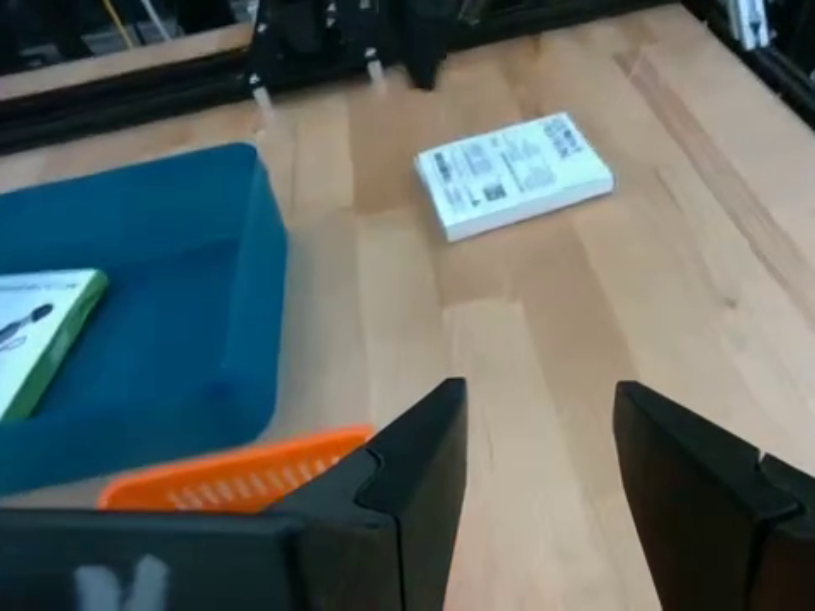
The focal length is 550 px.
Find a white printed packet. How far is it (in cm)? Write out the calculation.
Pixel: (511, 175)
Opposite edges: (432, 198), (593, 148)
Size in the image = √((593 - 432)² + (198 - 148)²) = 169 px
Physical size ≈ 11.6 cm
Distance from the camera = focal length · physical size / size in the image = 550 · 11.6 / 169 = 37.8 cm
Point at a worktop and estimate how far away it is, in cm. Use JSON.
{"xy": [746, 306], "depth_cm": 30.0}
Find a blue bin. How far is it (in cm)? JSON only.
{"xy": [187, 306], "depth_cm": 35.6}
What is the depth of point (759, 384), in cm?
27.0
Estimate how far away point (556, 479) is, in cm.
25.4
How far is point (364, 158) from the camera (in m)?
0.433
